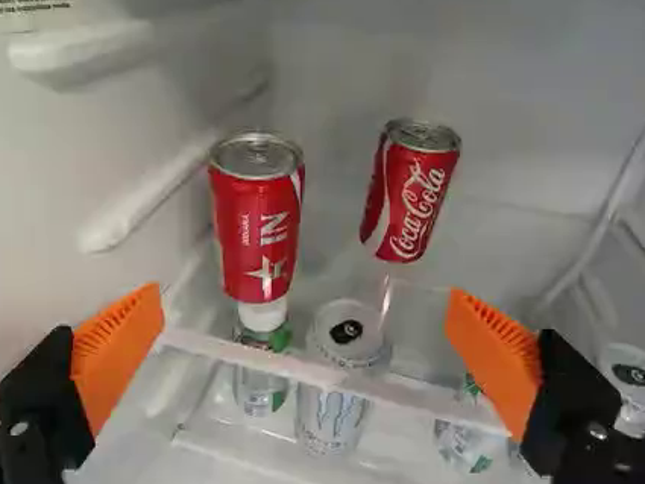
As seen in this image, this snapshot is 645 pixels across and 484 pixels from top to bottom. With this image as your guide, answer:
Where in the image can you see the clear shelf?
(308, 369)

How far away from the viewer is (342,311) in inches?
11.02

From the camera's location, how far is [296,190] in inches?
8.20

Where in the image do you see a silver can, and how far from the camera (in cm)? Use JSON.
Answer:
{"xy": [327, 414], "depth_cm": 29.3}

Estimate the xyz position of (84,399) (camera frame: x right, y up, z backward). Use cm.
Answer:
(-7.8, -5.1, -11.8)

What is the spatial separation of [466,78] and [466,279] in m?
0.255

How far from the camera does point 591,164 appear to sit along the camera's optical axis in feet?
1.201

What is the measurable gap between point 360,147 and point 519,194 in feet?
0.596

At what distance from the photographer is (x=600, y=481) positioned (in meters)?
0.097

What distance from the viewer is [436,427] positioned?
36.3 cm

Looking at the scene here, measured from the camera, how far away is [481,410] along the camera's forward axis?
8.53 inches

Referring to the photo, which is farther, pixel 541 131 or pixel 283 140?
pixel 541 131

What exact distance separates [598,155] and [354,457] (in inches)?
14.88

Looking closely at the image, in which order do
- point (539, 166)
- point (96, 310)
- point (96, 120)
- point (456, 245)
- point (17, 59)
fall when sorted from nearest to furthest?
point (17, 59)
point (96, 120)
point (96, 310)
point (539, 166)
point (456, 245)

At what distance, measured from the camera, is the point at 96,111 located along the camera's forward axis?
0.517 ft

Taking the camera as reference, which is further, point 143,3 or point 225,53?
point 225,53

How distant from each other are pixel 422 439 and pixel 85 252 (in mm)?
345

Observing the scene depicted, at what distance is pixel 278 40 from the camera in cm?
35.2

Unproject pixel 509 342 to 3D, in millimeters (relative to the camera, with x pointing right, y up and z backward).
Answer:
(72, -38, -144)
